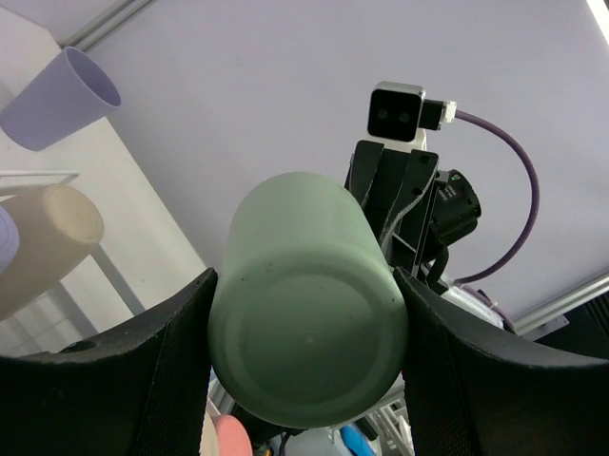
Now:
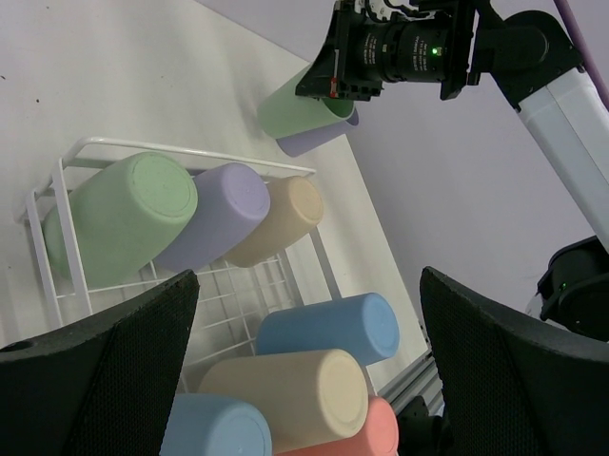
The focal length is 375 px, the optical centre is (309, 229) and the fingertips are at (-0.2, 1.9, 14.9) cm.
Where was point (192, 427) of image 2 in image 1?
out of view
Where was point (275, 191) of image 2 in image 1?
[24, 210]
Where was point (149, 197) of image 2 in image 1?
out of view
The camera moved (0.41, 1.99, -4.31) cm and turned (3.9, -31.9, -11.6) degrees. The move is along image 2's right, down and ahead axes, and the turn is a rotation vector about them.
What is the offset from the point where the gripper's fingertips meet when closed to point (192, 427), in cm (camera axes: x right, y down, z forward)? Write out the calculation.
In image 1: out of view, so can't triangulate
Depth ≈ 21.0 cm
Right of the camera ≈ -6.6 cm
Down from the camera ≈ 11.3 cm
From the fingertips = (right, down, depth) - fingertips = (-6.6, 11.3, 21.0) - (-0.2, 1.9, 14.9) = (-6.4, 9.4, 6.1) cm
If I closed now, would that point be between the fingertips? no
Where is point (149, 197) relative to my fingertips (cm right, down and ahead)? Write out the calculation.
In image 1: out of view, so can't triangulate
Depth ≈ 23.0 cm
Right of the camera = (x - centre x) · depth / focal length = (149 - 309) · 23.0 / 375 = -9.8 cm
Down from the camera = (y - centre y) · depth / focal length = (197 - 229) · 23.0 / 375 = -2.0 cm
From the fingertips = (right, down, depth) - fingertips = (-9.8, -2.0, 23.0) - (-0.2, 1.9, 14.9) = (-9.6, -3.9, 8.1) cm
If I closed now, would that point be between the fingertips? no
